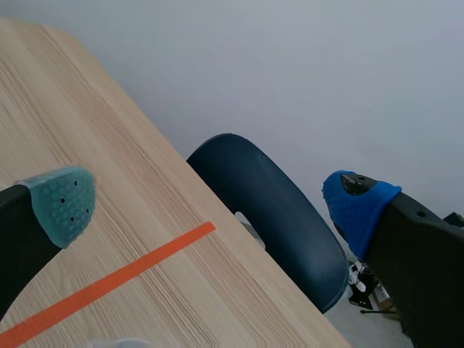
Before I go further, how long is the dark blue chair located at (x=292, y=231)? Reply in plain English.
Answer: Looks like 42.3 cm.
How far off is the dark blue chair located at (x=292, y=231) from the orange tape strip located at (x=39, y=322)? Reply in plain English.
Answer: Just about 43.9 cm.
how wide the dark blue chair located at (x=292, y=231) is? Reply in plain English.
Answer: Maybe 13.0 cm.
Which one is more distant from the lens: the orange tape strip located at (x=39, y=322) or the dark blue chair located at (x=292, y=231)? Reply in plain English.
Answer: That would be the dark blue chair.
